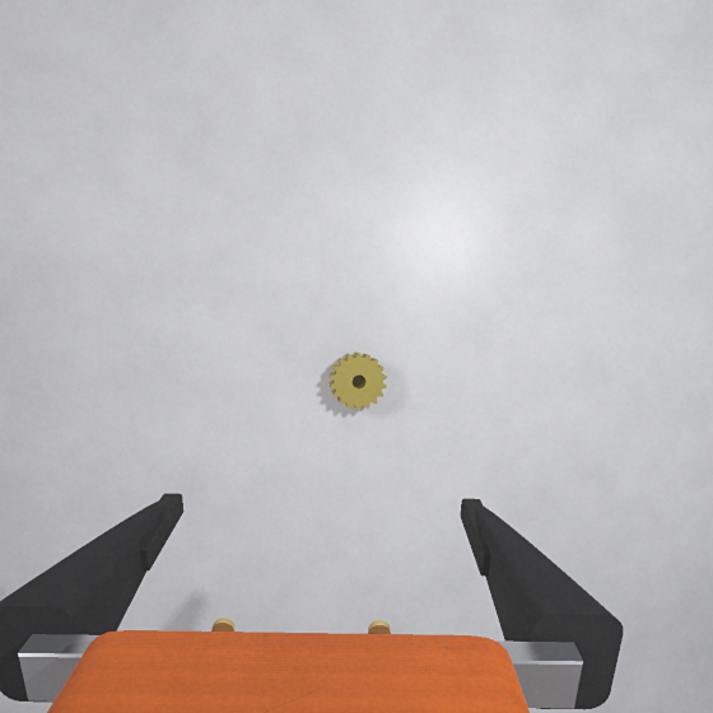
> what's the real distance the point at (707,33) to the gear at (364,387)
about 42.9 cm
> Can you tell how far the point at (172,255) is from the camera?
about 37.6 cm
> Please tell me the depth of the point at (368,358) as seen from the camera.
about 37.7 cm
